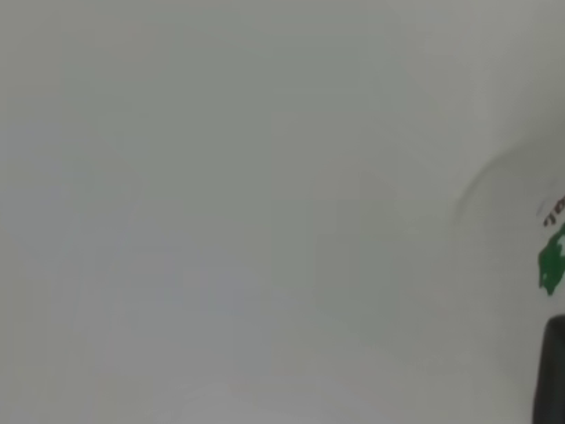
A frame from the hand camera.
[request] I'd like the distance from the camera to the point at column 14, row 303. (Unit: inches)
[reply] approximately 19.3 in
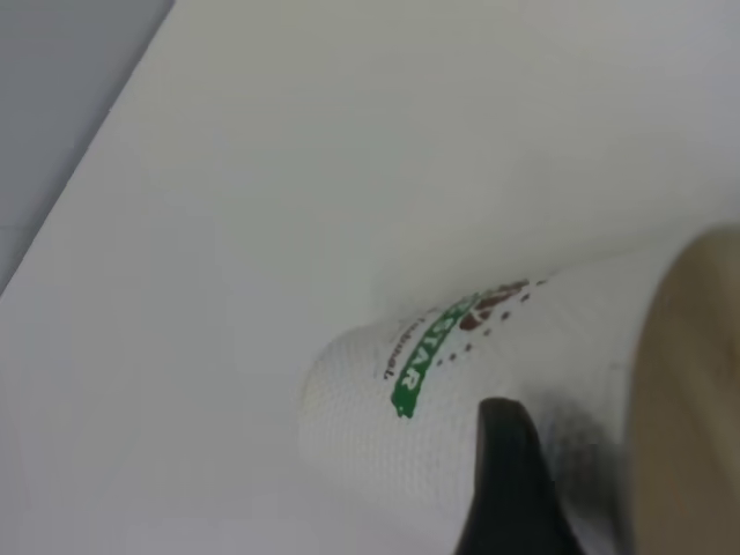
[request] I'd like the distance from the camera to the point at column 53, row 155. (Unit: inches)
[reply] approximately 18.2 in
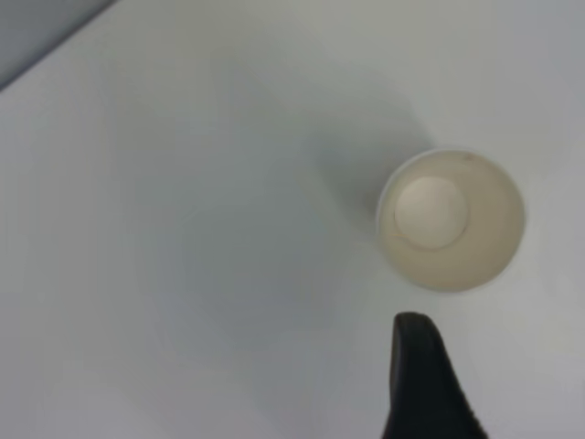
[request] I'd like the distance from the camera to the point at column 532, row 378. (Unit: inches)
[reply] approximately 18.4 in
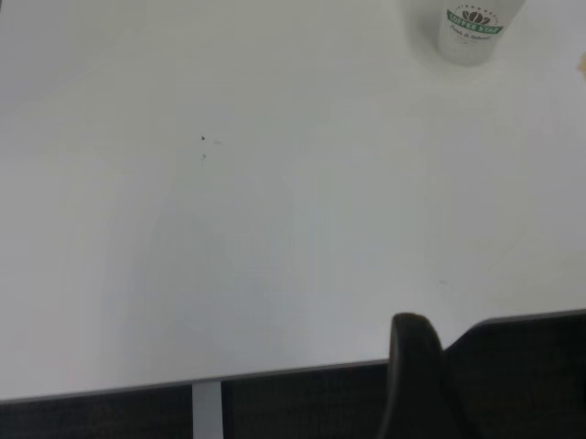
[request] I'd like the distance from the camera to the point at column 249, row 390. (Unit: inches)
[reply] approximately 52.2 in
